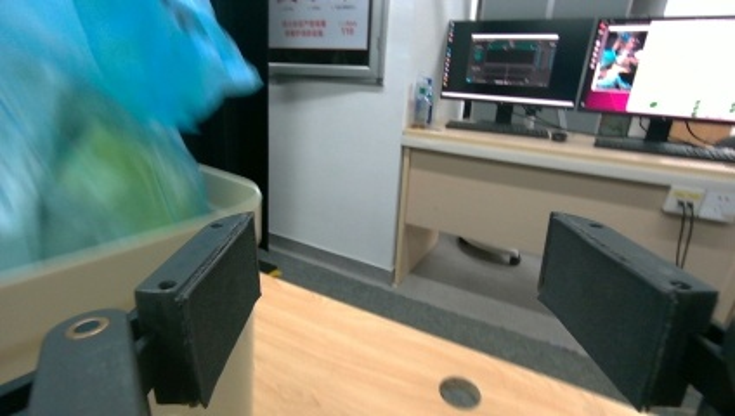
What's the z-distance of the spot at 439,92 from the camera?
From the lens, the spot at 439,92 is about 1.83 meters away.
Find the depth of the spot at 370,359.
In camera coordinates, the spot at 370,359 has a depth of 0.50 meters.
Quick check: how far is the spot at 370,359 from the spot at 652,236?
The segment joining the spot at 370,359 and the spot at 652,236 has a length of 1.19 meters.
Compute the depth of the spot at 550,26 in camera coordinates.
The camera sees the spot at 550,26 at a depth of 1.54 meters.
